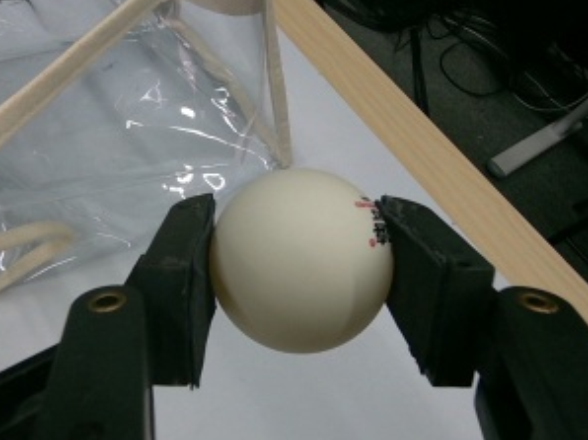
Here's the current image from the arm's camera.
> Can I get the width of the white ball near column 302, row 257?
A. 3.6 centimeters
B. 5.7 centimeters
A. 3.6 centimeters
> The white ball near column 302, row 257 vs the bag near column 89, row 137, which is nearer the lens?
A. the bag
B. the white ball
B. the white ball
